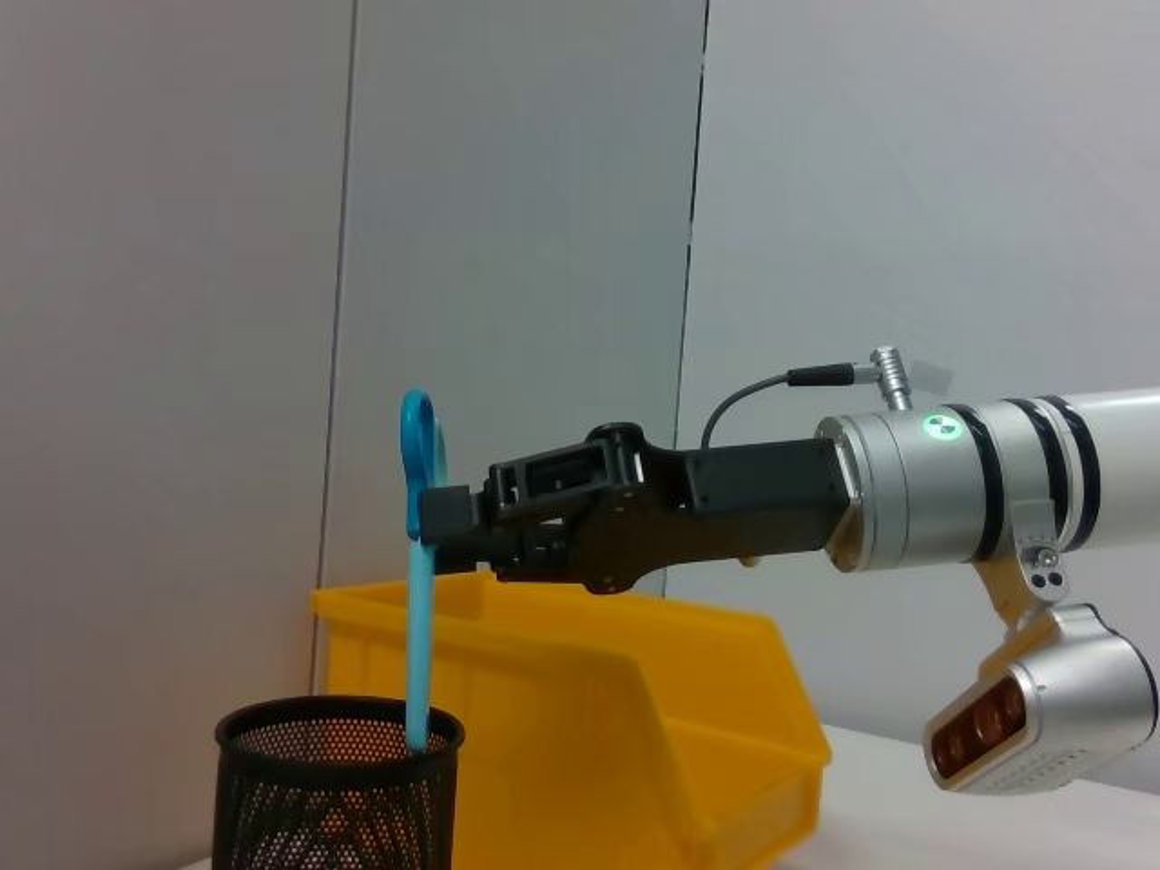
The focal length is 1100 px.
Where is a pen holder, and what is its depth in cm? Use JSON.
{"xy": [323, 789], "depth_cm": 33.7}
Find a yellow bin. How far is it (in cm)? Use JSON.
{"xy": [646, 734], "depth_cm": 43.7}
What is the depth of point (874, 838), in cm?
60.0
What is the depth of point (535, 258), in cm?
71.9
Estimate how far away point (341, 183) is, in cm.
56.4
